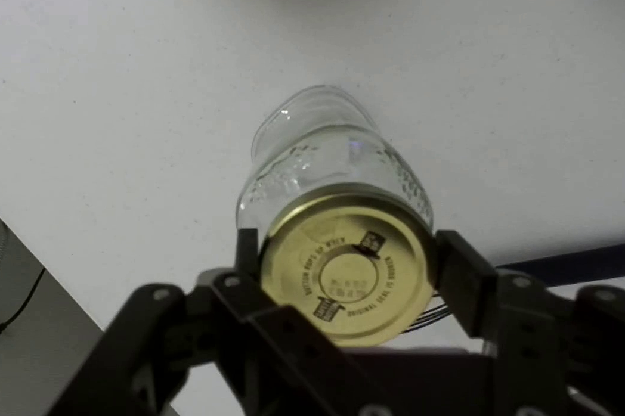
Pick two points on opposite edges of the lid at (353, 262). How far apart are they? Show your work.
Physical span ≈ 6.4 cm
Opposite edges: (281, 213), (423, 309)
Apparent span = √((423 − 281)² + (309 − 213)²) = 171 px
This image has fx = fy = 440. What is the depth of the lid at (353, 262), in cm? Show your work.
Distance = focal length × physical span / apparent span = 440 × 6.4 / 171 = 16.5 cm
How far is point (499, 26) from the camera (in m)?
0.280
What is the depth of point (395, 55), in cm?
29.0
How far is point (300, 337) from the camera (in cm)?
9.1
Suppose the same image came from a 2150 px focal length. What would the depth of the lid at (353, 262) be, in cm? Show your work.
Distance = focal length × physical span / apparent span = 2150 × 6.4 / 171 = 80.5 cm
